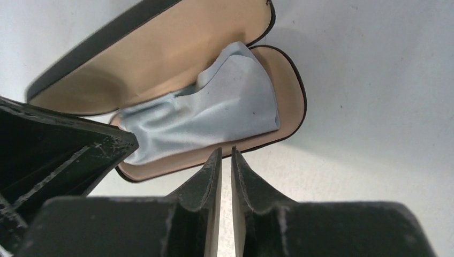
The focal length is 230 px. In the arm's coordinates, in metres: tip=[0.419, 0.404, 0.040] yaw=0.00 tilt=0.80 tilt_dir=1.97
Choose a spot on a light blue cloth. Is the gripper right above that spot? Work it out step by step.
Light blue cloth: pixel (221, 111)
Spot straight below the gripper: (237, 147)
Gap right in the image ≈ -0.010 m
Gap up in the image ≈ 0.026 m
Image right, in the arm's axes = (cos(yaw), sin(yaw)) = (cos(0.00), sin(0.00)) = (1.000, 0.000)
Image up, in the arm's axes = (-sin(yaw), cos(yaw)) = (0.000, 1.000)
Move = gap right × image right + gap up × image up = -0.010 × (1.000, 0.000) + 0.026 × (0.000, 1.000) = (-0.010, 0.026) m
New position = tip + move = (0.419, 0.404) + (-0.010, 0.026) = (0.409, 0.430) m
Distance to move = √((-0.010)² + 0.026²) = 0.028 m
Lined up (within 0.02 m)? 0.028 ≥ 0.02, so no
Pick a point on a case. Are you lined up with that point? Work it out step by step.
Case: pixel (144, 56)
Spot straight below the gripper: (237, 147)
Gap right in the image ≈ -0.048 m
Gap up in the image ≈ 0.061 m
Image right, in the arm's axes = (cos(yaw), sin(yaw)) = (cos(0.00), sin(0.00)) = (1.000, 0.000)
Image up, in the arm's axes = (-sin(yaw), cos(yaw)) = (0.000, 1.000)
Move = gap right × image right + gap up × image up = -0.048 × (1.000, 0.000) + 0.061 × (0.000, 1.000) = (-0.048, 0.061) m
New position = tip + move = (0.419, 0.404) + (-0.048, 0.061) = (0.371, 0.465) m
Distance to move = √((-0.048)² + 0.061²) = 0.078 m
Lined up (within 0.02 m)? 0.078 ≥ 0.02, so no
